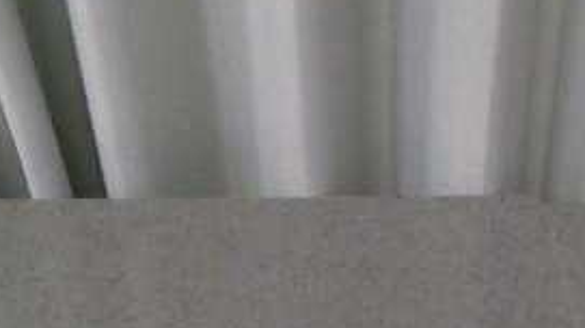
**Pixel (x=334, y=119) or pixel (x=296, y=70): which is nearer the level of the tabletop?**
pixel (x=334, y=119)

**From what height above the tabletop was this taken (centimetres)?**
34.5

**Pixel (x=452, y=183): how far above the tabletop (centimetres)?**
0.0

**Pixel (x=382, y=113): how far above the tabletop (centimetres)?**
4.3

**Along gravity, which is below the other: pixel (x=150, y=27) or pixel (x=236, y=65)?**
pixel (x=236, y=65)

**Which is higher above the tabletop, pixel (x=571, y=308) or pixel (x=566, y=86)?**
pixel (x=566, y=86)

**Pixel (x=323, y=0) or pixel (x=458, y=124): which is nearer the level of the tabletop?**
pixel (x=458, y=124)

